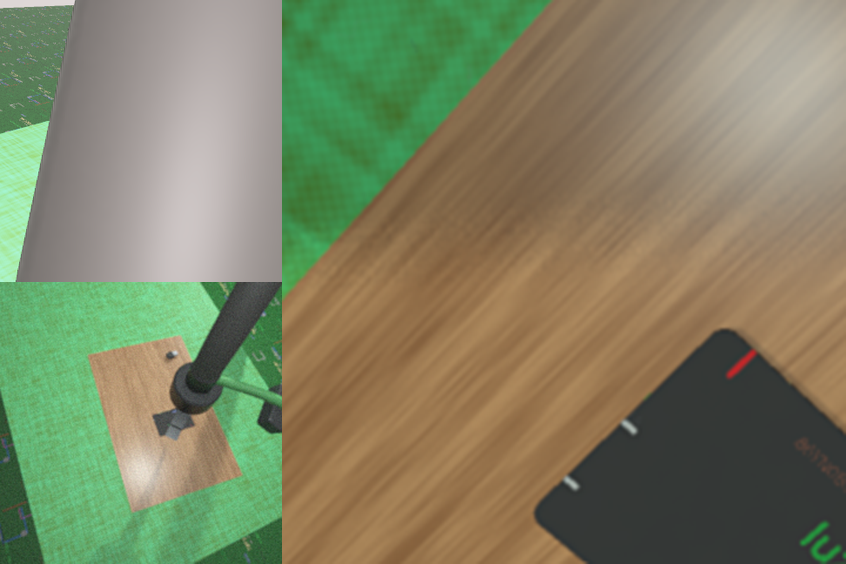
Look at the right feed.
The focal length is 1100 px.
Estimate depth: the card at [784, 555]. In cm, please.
20.2 centimeters.

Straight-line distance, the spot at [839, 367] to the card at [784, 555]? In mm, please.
39 millimeters.

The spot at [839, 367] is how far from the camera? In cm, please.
19.0 centimeters.

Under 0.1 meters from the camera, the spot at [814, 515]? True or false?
False.

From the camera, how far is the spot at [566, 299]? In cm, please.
19.7 centimeters.

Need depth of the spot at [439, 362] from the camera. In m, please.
0.205 meters.

